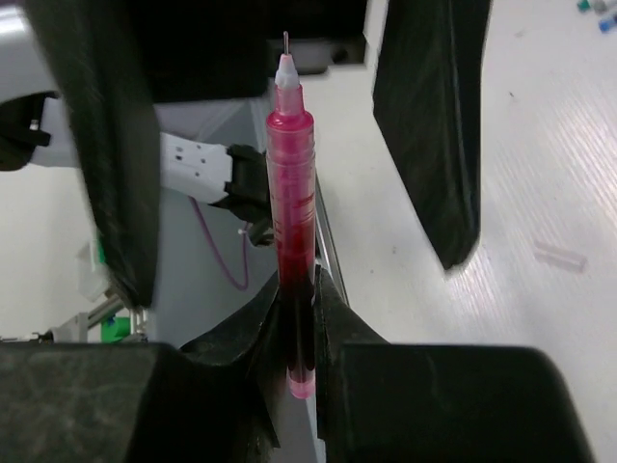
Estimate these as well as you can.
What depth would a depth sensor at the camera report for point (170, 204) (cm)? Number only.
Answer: 85.1
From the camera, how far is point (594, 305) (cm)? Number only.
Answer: 33.2
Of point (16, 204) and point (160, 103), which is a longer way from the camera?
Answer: point (16, 204)
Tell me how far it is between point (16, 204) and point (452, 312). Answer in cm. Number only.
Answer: 234.4
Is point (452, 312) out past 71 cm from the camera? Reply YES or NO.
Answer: NO.
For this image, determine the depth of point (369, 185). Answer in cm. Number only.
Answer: 51.3
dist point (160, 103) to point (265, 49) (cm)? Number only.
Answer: 4.1
